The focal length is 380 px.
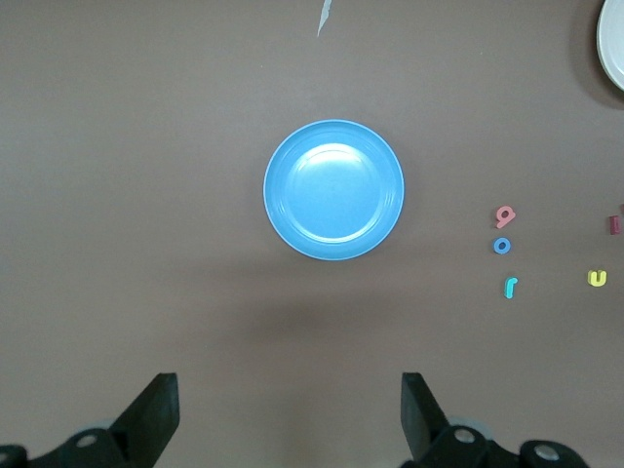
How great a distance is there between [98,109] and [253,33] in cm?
24.7

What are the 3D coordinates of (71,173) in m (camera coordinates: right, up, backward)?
(-0.358, 0.096, -0.551)

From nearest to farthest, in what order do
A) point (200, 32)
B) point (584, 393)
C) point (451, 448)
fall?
point (451, 448) < point (200, 32) < point (584, 393)

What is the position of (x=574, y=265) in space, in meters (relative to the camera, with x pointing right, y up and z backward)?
(0.401, -0.042, -0.578)

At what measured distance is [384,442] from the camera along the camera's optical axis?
62.5 centimetres

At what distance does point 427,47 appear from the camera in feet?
1.72

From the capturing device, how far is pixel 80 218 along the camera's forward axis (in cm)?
56.3

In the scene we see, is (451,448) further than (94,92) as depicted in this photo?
No

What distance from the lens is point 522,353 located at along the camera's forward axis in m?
0.60

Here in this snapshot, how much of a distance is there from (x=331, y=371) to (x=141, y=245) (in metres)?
0.35

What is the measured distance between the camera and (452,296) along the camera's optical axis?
585mm

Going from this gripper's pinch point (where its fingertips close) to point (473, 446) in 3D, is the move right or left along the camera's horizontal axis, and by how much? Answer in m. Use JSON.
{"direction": "right", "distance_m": 0.052}

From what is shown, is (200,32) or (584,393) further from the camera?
(584,393)

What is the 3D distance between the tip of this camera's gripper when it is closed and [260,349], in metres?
0.45

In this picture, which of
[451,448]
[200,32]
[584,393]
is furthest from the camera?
[584,393]

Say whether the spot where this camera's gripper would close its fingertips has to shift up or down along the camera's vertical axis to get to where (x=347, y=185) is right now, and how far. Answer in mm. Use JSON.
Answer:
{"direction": "up", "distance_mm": 139}

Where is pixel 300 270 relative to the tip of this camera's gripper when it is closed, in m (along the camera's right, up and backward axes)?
(-0.011, 0.013, -0.413)

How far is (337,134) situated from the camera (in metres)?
0.53

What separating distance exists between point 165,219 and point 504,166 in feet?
1.67

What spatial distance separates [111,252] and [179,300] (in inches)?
4.97

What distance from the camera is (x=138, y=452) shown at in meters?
0.12

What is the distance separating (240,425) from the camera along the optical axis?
2.032 ft

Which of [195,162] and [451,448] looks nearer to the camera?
[451,448]

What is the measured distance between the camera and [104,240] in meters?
0.57

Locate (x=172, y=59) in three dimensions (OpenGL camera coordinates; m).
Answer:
(-0.201, 0.250, -0.526)

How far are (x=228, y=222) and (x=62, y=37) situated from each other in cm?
34.1

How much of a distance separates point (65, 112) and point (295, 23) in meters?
0.35
